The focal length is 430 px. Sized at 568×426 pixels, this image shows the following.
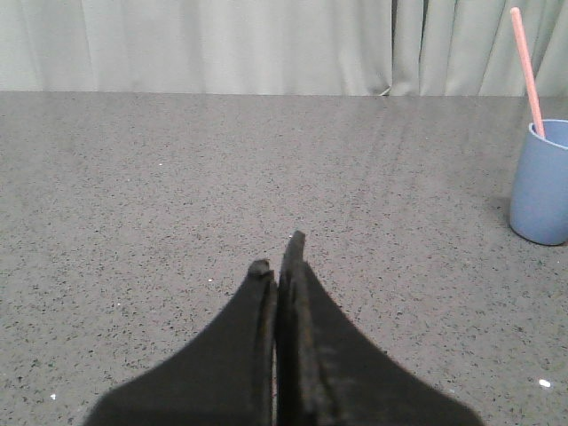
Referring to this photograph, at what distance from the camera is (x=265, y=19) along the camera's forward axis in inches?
28.93

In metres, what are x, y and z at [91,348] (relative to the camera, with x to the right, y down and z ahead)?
(-0.132, 0.106, 0.302)

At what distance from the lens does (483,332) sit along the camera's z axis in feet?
1.079

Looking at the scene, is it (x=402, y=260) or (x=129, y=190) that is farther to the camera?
(x=129, y=190)

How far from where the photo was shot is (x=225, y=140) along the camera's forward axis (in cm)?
61.2

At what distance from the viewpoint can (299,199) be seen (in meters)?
0.484

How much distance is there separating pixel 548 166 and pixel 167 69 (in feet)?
1.970

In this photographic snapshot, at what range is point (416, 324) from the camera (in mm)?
332

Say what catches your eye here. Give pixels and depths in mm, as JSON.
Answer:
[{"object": "cup", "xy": [541, 181], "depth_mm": 395}]

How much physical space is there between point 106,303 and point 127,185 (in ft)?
0.611

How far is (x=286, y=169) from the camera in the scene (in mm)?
546

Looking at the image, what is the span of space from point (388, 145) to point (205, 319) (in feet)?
1.298

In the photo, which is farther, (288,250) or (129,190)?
(129,190)

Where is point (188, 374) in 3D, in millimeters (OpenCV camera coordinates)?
(-14, 27, 65)

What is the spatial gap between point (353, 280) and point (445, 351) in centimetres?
9.0

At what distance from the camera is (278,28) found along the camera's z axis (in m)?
0.742

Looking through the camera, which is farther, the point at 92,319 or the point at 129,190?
the point at 129,190

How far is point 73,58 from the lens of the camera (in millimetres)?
728
